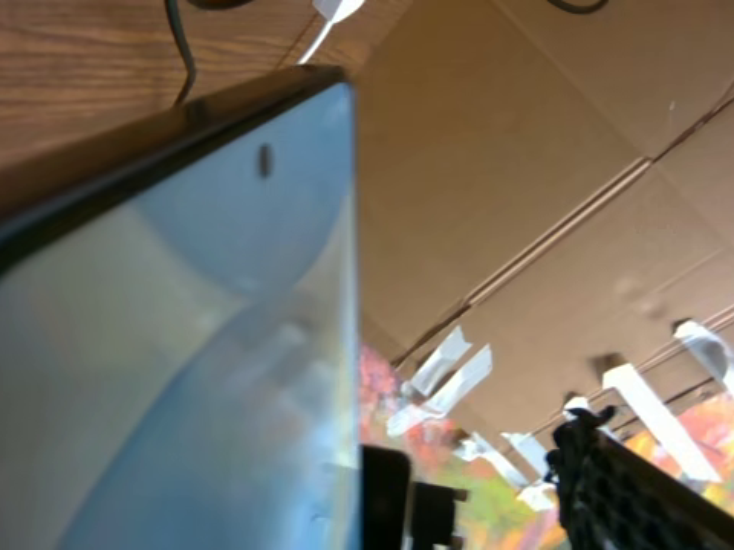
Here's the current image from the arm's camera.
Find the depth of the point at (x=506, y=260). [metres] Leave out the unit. 0.930
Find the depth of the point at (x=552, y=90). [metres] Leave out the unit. 0.798
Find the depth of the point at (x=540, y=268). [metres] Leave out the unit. 0.923
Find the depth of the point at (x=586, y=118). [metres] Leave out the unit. 0.805
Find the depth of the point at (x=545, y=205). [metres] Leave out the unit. 0.874
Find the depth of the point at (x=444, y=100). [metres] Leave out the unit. 0.833
